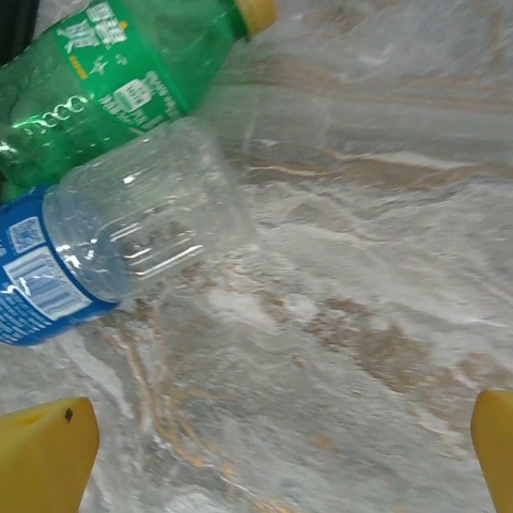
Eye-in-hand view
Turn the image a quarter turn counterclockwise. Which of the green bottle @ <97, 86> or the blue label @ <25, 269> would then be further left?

the green bottle

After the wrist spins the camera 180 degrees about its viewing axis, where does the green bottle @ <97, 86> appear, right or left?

right

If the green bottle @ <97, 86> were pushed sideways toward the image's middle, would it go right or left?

right

